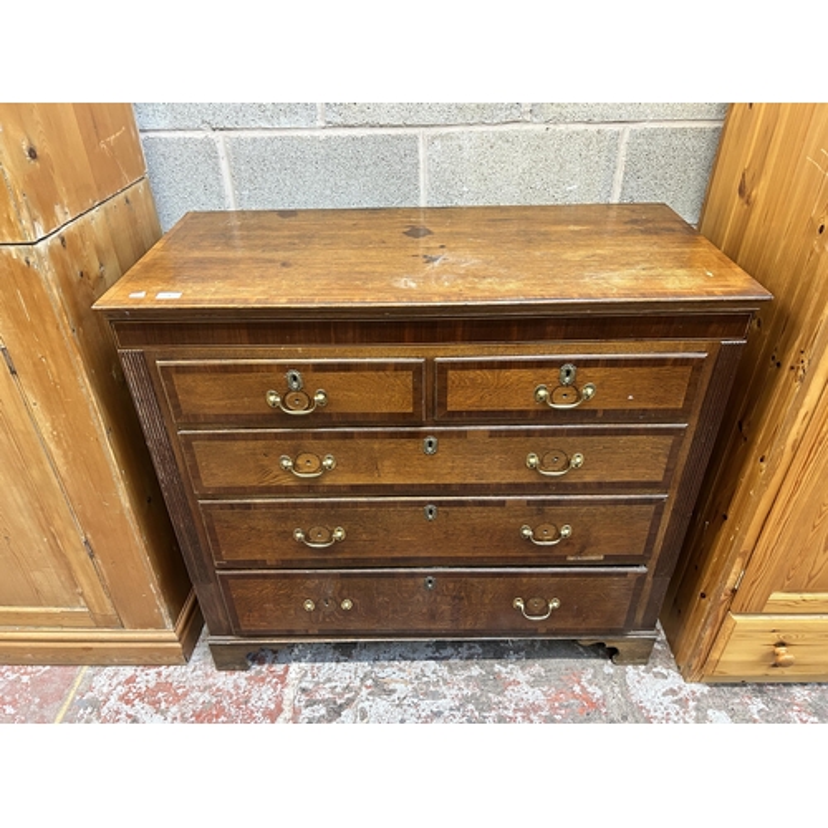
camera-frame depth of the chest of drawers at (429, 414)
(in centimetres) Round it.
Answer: 154 cm.
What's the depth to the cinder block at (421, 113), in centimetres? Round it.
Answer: 183 cm.
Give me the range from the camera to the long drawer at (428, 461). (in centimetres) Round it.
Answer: 160 cm.
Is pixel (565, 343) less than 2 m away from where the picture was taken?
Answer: Yes.
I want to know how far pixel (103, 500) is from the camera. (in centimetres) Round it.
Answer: 173 cm.
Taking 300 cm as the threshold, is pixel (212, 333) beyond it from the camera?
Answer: No.
